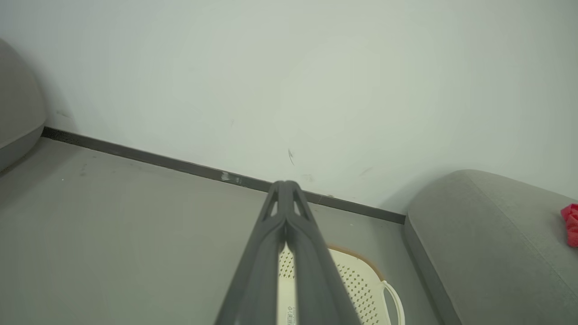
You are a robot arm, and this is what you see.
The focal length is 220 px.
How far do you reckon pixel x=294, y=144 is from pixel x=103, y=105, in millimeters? approximately 576 millimeters
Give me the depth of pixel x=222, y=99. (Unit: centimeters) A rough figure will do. approximately 59 centimeters
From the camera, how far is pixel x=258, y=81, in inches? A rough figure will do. approximately 22 inches
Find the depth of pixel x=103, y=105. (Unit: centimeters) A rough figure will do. approximately 62 centimeters
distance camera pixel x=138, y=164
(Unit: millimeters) approximately 670 millimeters
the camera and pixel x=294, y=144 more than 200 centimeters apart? no
